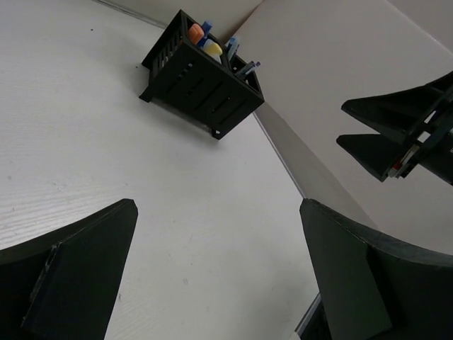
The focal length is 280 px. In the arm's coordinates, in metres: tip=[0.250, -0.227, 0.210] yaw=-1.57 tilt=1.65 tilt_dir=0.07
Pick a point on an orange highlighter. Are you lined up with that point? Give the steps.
Orange highlighter: at (195, 31)
Going straight down, the gripper lands at: (76, 306)
Offset right in the image: about -0.012 m (measured parallel to the ground, though from here the point appears right of the landing spot)
Offset up in the image: about 0.378 m
Image right, in the arm's axes = (cos(yaw), sin(yaw)) = (cos(-1.57), sin(-1.57)) = (0.001, -1.000)
Image up, in the arm's axes = (-sin(yaw), cos(yaw)) = (1.000, 0.001)
Move = offset right * image right + offset up * image up = -0.012 * (0.001, -1.000) + 0.378 * (1.000, 0.001) = (0.378, 0.012) m
Goal = tip + move = (0.250, -0.227) + (0.378, 0.012) = (0.628, -0.215) m
Length of the move = sqrt(0.378^2 + 0.012^2) = 0.378 m
Lined up (within 0.02 m)? 0.378 >= 0.02, so no
